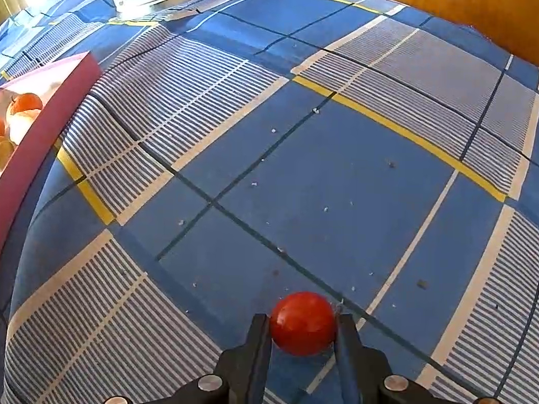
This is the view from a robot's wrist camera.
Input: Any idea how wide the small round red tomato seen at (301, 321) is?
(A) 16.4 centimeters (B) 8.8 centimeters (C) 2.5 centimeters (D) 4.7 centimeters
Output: C
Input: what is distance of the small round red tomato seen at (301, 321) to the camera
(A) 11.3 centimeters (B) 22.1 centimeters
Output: A
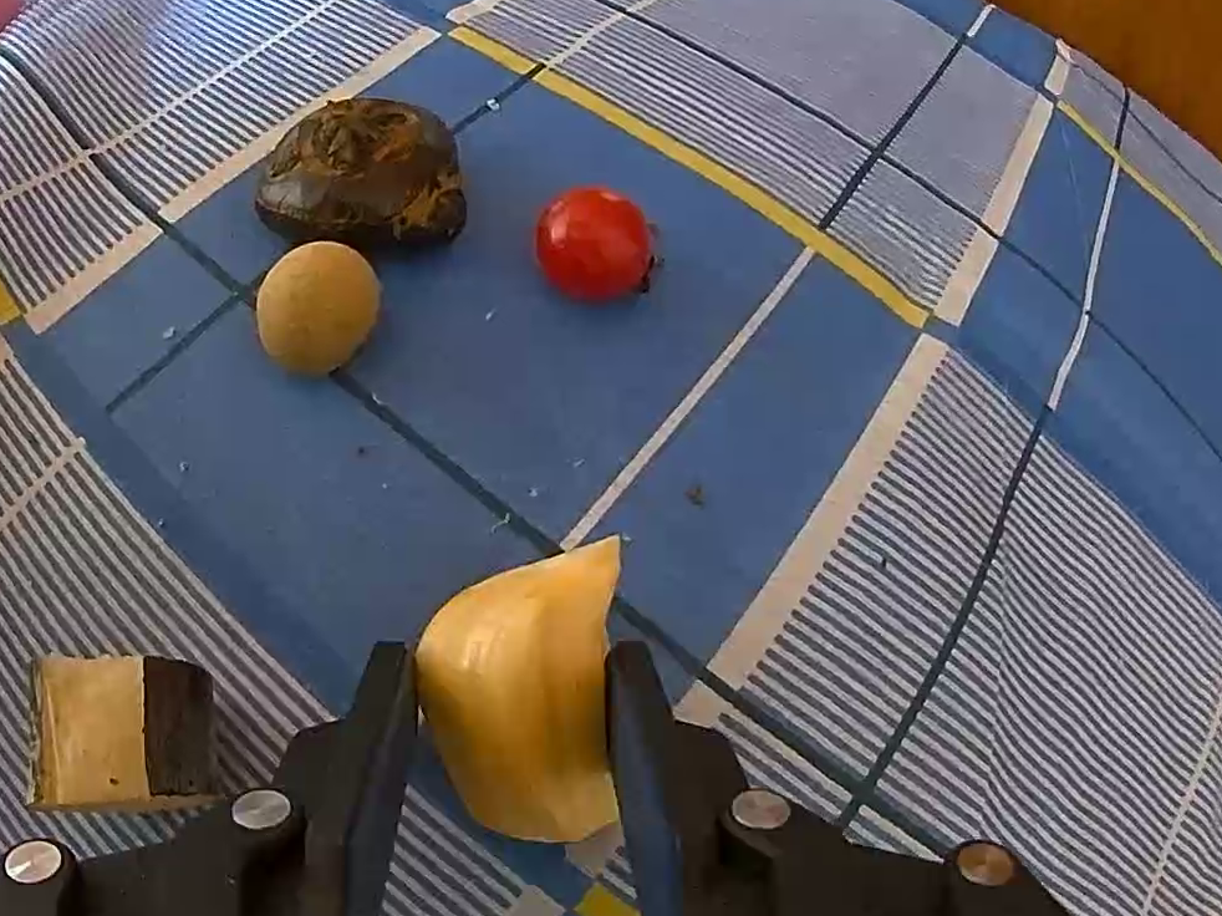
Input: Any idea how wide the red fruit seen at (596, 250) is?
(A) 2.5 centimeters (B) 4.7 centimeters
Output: A
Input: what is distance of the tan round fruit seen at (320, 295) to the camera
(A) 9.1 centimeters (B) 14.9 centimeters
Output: B
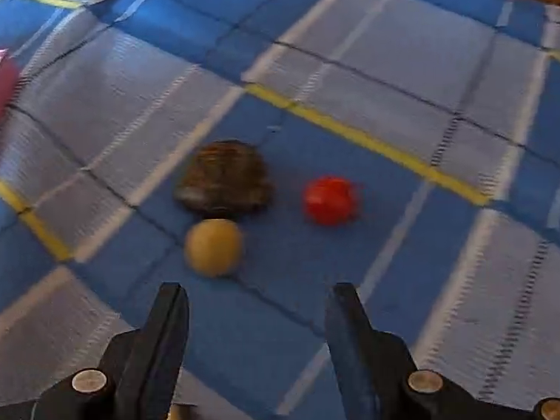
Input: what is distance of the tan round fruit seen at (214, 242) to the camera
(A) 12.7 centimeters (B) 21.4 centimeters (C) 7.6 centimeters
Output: B
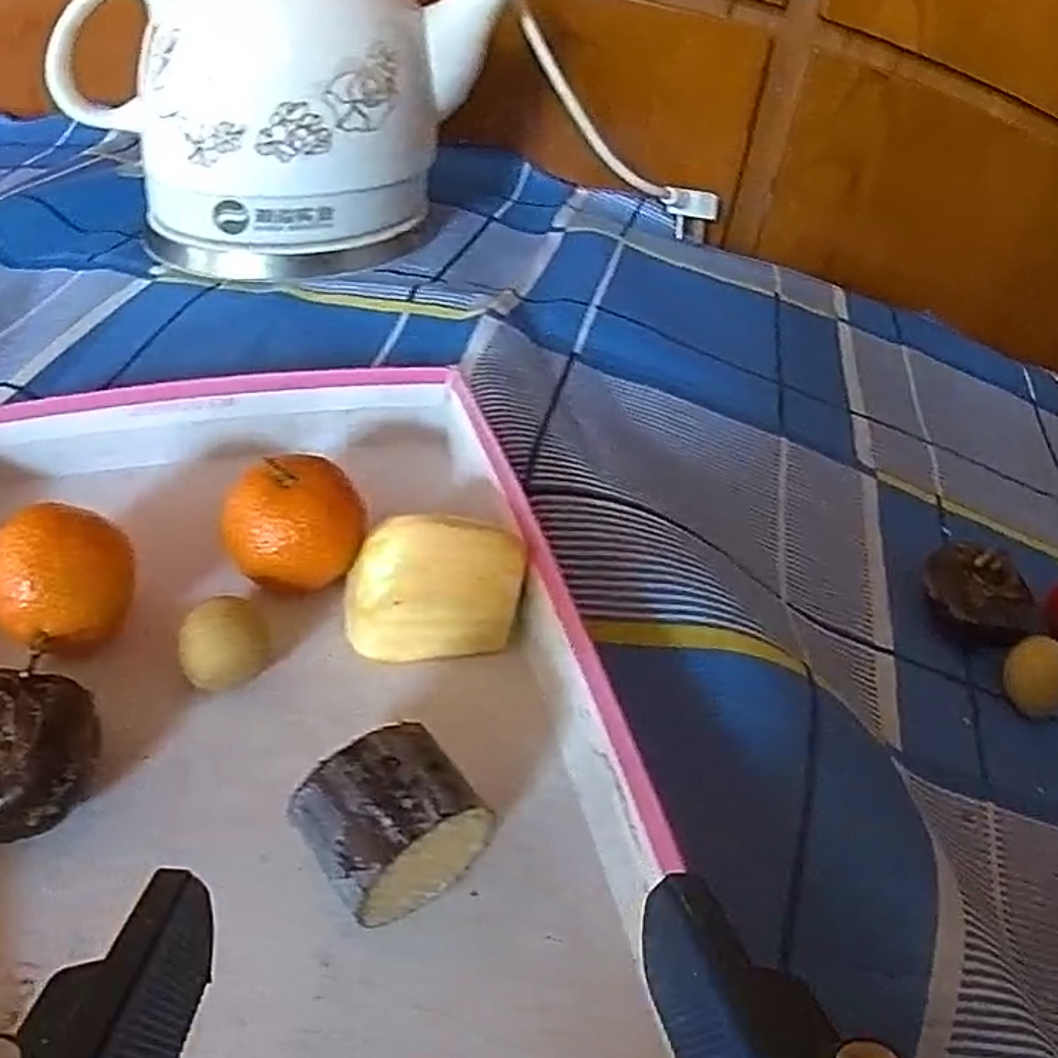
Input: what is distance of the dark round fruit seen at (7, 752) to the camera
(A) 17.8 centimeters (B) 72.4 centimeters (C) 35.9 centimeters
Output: A
